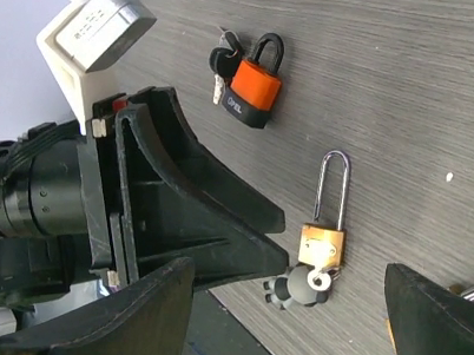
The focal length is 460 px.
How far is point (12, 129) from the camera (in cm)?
65.7
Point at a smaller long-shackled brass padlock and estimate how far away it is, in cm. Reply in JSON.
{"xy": [323, 244], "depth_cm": 32.4}
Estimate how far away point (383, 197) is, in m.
0.30
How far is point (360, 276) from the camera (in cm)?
32.6
